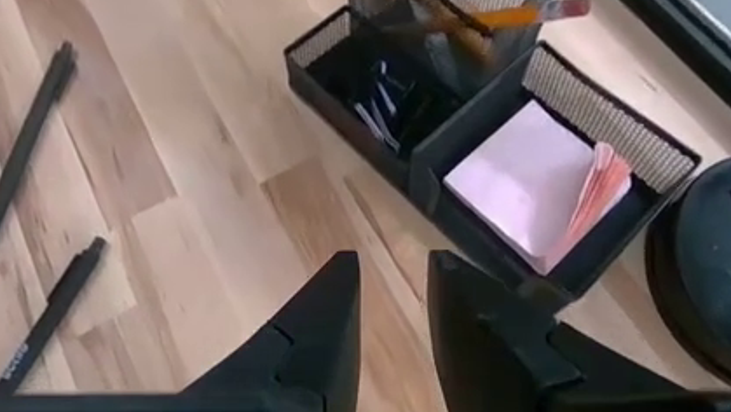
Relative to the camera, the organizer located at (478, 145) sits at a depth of 334 mm.
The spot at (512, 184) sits 319 mm from the camera.
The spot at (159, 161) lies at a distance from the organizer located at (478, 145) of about 190 mm.
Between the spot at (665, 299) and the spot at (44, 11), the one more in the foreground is the spot at (665, 299).
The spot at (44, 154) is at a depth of 335 mm.
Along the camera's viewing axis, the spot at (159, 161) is 334 mm out.
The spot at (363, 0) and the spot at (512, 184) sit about 133 mm from each other.
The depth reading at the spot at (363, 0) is 317 mm.
